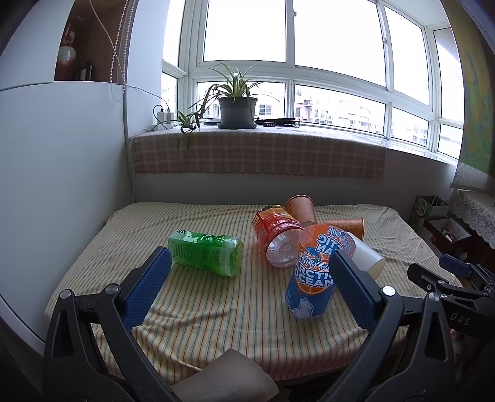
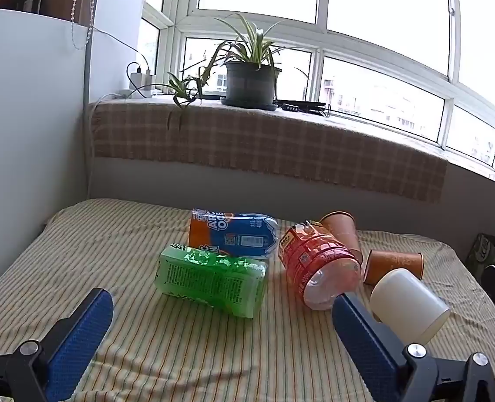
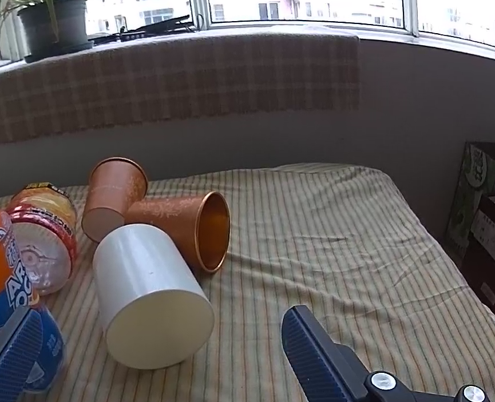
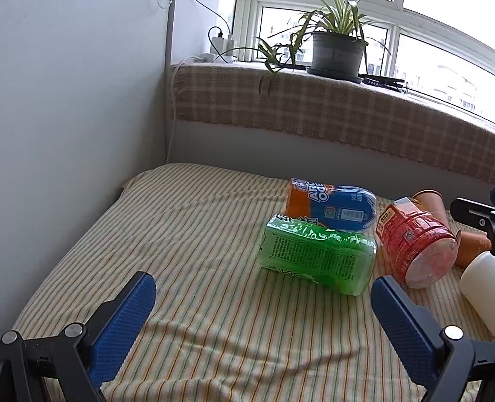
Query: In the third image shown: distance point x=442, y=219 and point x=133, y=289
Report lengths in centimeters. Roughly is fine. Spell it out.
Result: seventy-eight centimetres
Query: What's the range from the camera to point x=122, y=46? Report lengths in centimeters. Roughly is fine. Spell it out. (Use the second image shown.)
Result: sixty-two centimetres
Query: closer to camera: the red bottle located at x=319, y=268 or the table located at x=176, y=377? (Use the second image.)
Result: the table
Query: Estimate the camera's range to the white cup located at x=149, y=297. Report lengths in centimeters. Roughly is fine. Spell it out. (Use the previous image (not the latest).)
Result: nineteen centimetres
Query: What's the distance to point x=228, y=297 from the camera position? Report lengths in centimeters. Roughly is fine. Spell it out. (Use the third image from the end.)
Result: twenty-six centimetres
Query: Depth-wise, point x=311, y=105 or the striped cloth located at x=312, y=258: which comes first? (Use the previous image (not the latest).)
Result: the striped cloth located at x=312, y=258
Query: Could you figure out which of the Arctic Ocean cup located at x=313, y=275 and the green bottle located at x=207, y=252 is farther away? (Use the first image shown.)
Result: the green bottle
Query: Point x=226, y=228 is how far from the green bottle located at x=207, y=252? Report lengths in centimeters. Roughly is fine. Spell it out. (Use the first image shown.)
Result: fifteen centimetres
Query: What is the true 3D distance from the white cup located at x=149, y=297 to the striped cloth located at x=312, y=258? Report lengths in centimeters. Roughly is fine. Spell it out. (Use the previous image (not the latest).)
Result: eighteen centimetres
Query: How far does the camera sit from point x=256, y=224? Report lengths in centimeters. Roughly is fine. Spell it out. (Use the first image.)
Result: thirty-five centimetres
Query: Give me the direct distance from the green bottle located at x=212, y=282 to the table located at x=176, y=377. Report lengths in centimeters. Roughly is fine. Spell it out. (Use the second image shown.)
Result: eleven centimetres
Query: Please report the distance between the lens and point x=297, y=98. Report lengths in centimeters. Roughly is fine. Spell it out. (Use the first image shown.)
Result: one hundred twenty centimetres
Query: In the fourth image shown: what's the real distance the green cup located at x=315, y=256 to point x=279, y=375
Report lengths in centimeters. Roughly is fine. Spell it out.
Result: twelve centimetres
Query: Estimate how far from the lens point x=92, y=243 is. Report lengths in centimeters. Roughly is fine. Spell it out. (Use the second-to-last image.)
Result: thirty-six centimetres
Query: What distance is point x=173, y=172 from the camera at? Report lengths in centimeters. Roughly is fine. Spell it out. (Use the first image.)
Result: sixty centimetres
